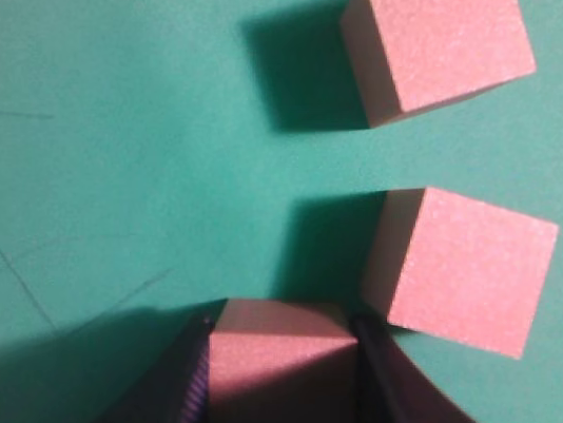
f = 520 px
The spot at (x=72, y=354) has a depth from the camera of 13.4 centimetres.
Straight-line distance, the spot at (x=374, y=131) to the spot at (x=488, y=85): 3.4 centimetres.
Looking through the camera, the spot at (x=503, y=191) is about 14.0 centimetres away.
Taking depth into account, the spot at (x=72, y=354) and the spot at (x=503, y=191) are 12.1 centimetres apart.
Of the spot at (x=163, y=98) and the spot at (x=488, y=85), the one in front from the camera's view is the spot at (x=488, y=85).
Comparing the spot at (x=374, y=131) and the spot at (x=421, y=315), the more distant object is the spot at (x=374, y=131).
